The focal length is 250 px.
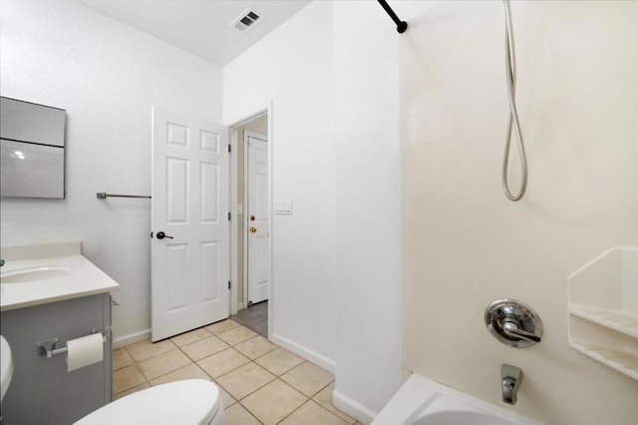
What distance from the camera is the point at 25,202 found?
0.45 meters

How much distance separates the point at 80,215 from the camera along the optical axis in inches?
24.0

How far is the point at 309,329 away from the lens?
5.98 feet

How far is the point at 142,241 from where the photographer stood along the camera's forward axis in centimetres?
105

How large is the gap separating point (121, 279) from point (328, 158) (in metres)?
1.30

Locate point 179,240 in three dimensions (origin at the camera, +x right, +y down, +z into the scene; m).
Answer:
(-1.15, 0.24, 2.03)

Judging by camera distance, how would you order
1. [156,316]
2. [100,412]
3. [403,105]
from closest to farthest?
[100,412] → [403,105] → [156,316]

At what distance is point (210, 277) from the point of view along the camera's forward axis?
7.38ft

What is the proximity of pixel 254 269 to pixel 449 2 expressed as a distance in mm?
2757

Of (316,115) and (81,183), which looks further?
(316,115)

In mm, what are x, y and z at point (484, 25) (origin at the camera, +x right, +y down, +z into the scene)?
(539, -607, 797)

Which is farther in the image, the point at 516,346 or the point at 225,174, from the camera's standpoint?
the point at 225,174

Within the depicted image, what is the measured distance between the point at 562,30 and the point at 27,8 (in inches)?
51.2

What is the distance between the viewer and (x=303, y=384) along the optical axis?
153 centimetres

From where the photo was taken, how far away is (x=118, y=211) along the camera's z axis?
2.72 feet

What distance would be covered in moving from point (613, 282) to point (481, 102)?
23.8 inches

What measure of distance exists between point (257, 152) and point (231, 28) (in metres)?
1.22

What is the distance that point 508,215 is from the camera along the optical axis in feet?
2.48

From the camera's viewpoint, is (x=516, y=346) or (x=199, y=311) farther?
(x=199, y=311)

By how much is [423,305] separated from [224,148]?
2049 mm

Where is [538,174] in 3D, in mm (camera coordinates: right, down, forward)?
(638, -111, 712)

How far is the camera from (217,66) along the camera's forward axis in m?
2.10

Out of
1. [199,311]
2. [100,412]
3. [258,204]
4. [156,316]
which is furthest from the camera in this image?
[258,204]
